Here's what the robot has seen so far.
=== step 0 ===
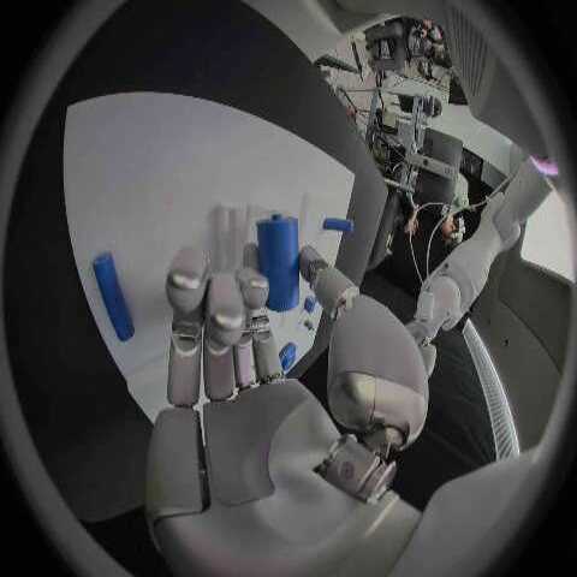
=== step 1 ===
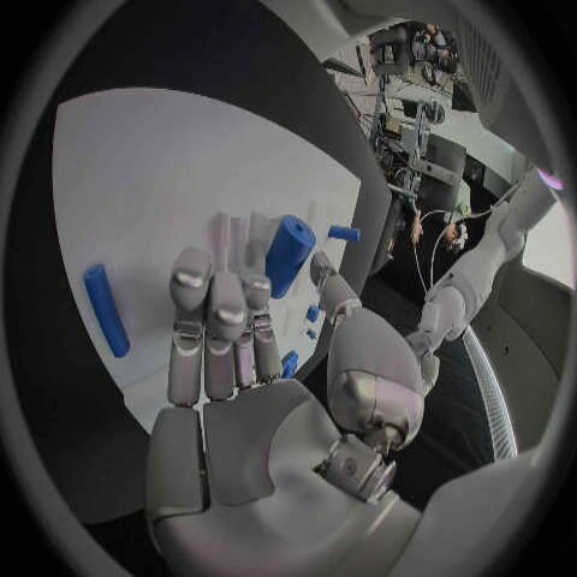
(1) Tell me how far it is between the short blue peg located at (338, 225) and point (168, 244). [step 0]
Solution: Approximately 21.4 centimetres.
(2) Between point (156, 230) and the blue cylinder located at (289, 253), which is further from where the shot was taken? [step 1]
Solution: The blue cylinder located at (289, 253) is deeper.
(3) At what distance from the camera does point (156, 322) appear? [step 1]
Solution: Roughly 10.3 centimetres from the viewpoint.
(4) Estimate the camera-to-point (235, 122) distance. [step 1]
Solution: 8.9 centimetres from the camera.
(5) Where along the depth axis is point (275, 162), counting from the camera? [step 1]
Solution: 12.8 centimetres.
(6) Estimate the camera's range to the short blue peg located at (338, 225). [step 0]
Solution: Roughly 22.6 centimetres.
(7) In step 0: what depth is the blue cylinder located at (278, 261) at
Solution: 11.7 centimetres from the camera.
